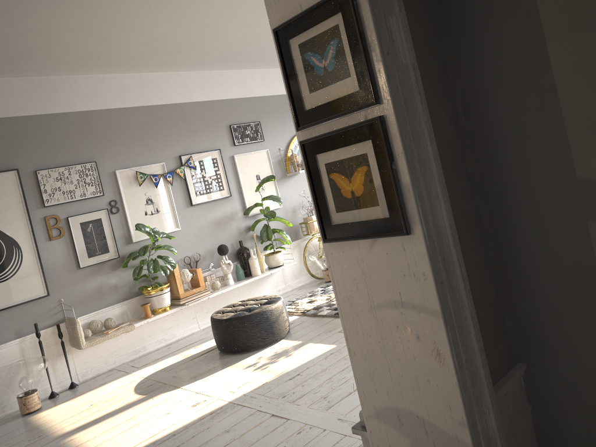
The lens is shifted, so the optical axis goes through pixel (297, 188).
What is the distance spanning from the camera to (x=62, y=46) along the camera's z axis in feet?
14.6

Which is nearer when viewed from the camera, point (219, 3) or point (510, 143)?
point (510, 143)

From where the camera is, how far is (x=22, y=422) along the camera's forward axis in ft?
13.8

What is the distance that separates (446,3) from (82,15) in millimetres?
3095

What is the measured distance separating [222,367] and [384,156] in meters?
3.41

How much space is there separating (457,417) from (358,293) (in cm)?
46

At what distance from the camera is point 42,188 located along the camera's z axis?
16.3 ft

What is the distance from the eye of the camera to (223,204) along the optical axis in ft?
20.8

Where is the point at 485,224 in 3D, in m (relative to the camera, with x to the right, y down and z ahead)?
(0.66, 0.13, 1.82)

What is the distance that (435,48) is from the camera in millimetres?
1771

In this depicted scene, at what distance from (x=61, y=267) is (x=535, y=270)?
14.9ft

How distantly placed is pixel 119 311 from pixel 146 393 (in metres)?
1.34

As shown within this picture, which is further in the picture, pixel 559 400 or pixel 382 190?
pixel 559 400

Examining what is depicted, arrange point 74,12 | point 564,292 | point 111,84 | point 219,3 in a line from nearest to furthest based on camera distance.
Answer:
1. point 564,292
2. point 74,12
3. point 219,3
4. point 111,84

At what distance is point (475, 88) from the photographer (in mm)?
1756

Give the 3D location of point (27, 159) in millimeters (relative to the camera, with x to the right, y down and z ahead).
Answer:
(-2593, -274, 4940)

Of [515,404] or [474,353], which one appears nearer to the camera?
[474,353]

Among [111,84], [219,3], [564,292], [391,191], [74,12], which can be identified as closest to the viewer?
[391,191]

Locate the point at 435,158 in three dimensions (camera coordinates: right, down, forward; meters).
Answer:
(0.41, -0.09, 1.54)

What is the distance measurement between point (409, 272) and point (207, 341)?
4.19 meters

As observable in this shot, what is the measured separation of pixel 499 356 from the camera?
1753mm

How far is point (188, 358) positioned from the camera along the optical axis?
488 cm

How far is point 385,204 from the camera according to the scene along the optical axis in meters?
1.55
